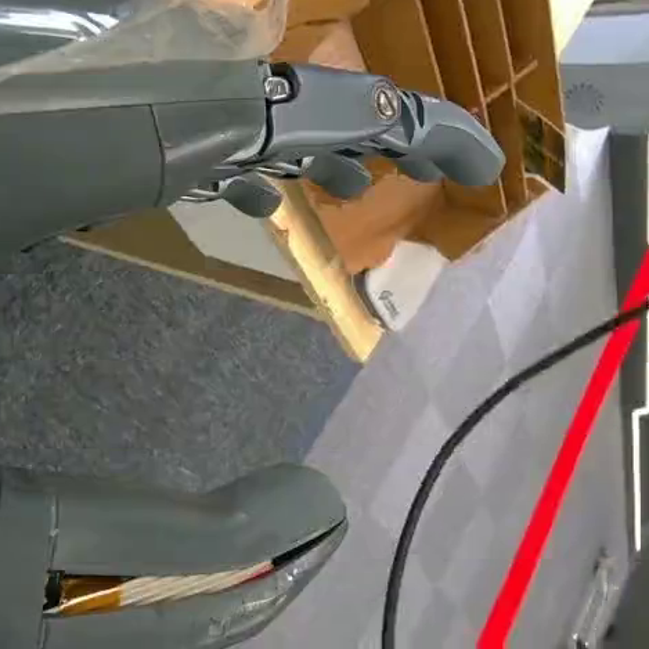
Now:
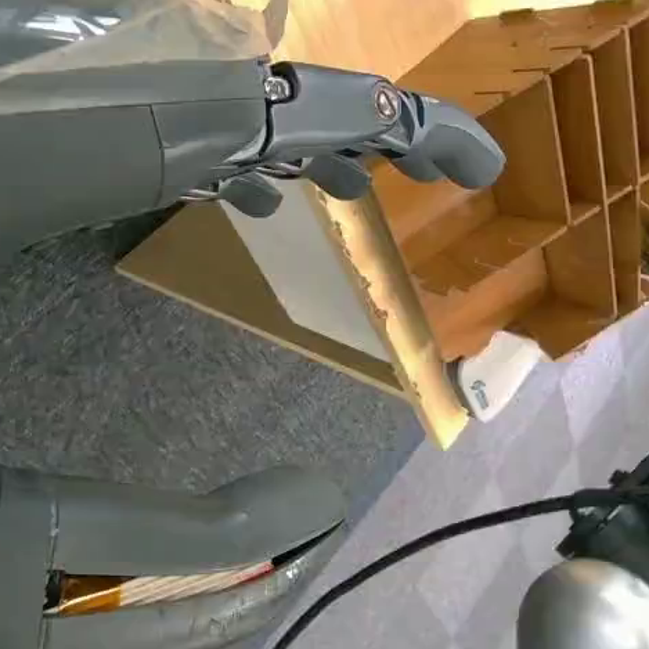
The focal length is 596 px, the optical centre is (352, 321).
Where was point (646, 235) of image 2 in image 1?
[525, 133]
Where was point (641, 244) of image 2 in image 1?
[521, 141]
